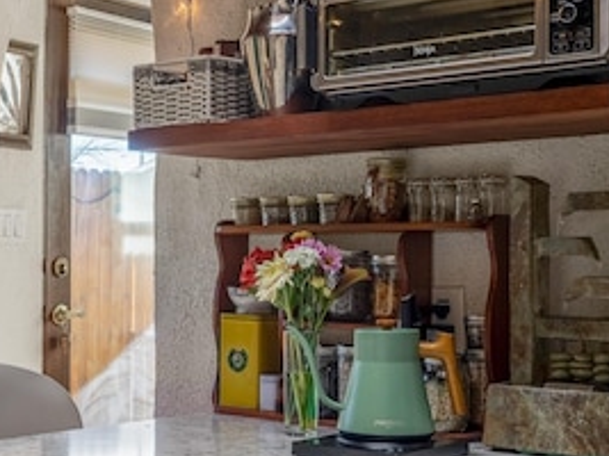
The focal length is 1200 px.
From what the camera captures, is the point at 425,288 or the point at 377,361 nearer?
the point at 377,361

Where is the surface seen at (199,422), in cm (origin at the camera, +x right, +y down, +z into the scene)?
(-20, 38, 230)

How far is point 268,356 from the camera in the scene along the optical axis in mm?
2343

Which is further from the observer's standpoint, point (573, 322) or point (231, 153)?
point (231, 153)

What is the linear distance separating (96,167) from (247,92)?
7.39ft

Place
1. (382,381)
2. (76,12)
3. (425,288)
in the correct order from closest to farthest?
1. (382,381)
2. (425,288)
3. (76,12)

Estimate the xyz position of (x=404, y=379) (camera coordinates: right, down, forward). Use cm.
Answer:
(15, 23, 188)

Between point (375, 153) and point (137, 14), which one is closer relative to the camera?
point (375, 153)

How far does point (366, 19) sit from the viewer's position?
2000 millimetres

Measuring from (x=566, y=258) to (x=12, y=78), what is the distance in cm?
239

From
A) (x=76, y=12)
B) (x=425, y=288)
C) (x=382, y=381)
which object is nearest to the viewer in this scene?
(x=382, y=381)

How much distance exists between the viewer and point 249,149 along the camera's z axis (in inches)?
90.2

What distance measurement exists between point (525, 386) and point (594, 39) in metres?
0.57

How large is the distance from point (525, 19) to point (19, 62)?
2536 millimetres

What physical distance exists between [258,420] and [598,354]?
0.66 meters

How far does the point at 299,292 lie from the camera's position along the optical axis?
2029 millimetres

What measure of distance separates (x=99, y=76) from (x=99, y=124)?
6.8 inches

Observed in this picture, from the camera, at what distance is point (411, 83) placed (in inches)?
76.2

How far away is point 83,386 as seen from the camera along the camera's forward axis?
14.0 ft

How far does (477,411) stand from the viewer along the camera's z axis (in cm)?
212

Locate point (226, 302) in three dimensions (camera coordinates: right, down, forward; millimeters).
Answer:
(-158, 151, 2438)

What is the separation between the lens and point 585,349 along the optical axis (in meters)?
2.04

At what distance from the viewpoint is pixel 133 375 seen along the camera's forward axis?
14.7ft
